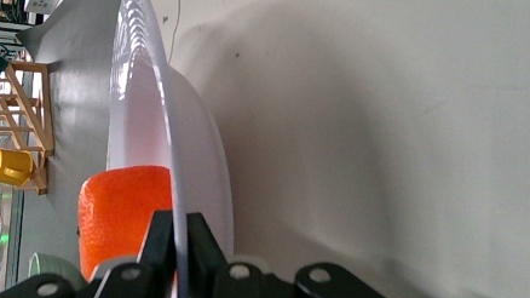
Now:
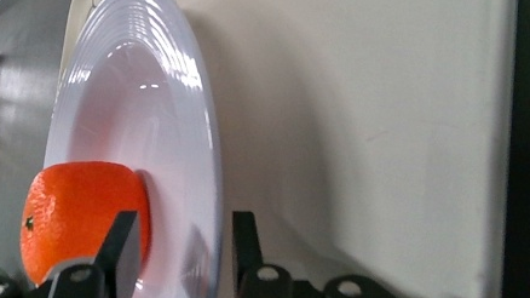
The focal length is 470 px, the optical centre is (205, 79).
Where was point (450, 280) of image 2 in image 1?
[524, 254]
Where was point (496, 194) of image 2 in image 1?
out of view
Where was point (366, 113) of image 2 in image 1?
[421, 83]
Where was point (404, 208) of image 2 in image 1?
[468, 180]
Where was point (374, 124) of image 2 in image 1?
[431, 94]
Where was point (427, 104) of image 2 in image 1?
[488, 68]
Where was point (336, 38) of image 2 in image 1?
[386, 8]
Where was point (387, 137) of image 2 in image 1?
[446, 106]
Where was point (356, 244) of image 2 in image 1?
[418, 220]
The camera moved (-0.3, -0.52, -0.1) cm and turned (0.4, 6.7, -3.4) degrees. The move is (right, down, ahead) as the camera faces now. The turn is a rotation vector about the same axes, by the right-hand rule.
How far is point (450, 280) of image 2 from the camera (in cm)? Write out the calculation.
Same point in image 1: (524, 254)
Lens distortion: small
With the camera's turn undone = (524, 254) rotated by (-0.4, -6.7, 3.4) degrees = (440, 262)
Shift in y = 262 - 280 = -18 px
Pixels from centre = 262 - 79 = 183 px
Depth = (focal length * move down - pixels from centre * move ahead) / shift = (470 * (-0.52) - 183 * (-0.1)) / (-18) = (-244.4 - (-18.3)) / (-18) = -226.1 / (-18) = 12.6 cm
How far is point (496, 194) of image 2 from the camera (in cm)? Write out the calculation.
Same point in image 1: out of view, so can't triangulate
Estimated depth: about 11.1 cm
